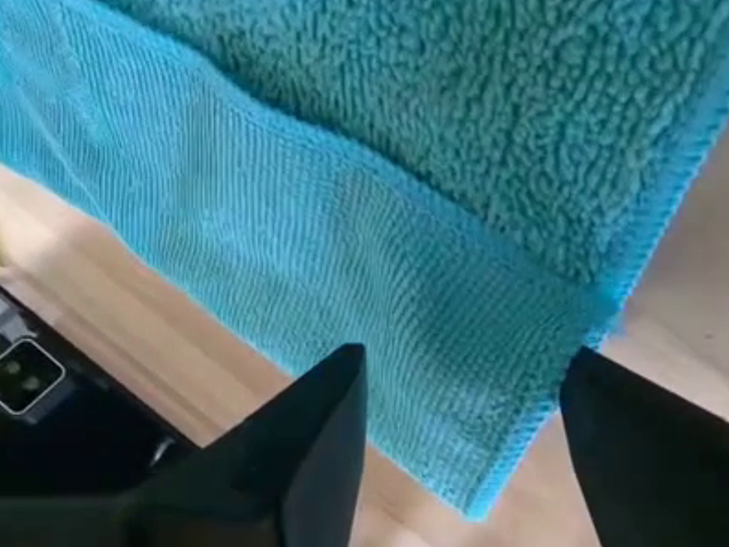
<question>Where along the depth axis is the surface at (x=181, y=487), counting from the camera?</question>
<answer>around 6.1 centimetres</answer>
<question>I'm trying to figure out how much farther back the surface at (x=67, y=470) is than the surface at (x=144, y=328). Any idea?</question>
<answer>around 14.6 centimetres</answer>
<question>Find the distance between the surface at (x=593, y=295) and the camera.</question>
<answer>around 9.6 centimetres</answer>
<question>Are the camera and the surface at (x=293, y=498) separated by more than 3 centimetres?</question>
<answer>yes</answer>
